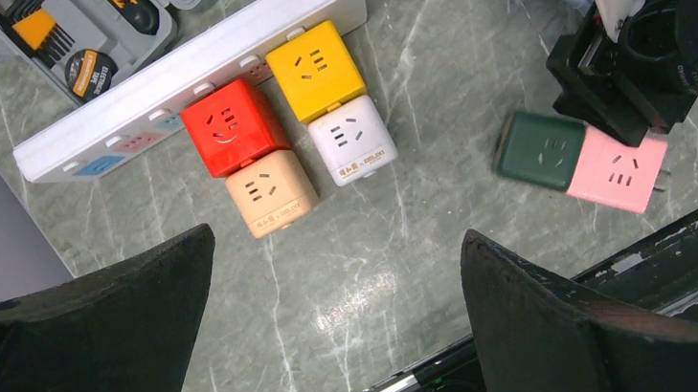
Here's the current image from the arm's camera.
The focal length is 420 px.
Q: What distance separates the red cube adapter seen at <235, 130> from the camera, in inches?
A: 12.8 in
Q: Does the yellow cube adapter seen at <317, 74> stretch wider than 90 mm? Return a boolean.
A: false
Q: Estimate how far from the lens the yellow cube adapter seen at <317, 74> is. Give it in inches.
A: 12.5 in
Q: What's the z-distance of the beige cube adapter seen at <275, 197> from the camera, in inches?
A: 13.3 in
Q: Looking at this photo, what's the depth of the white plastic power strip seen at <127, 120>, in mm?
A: 311 mm
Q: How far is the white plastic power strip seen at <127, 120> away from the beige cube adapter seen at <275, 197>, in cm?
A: 12.5 cm
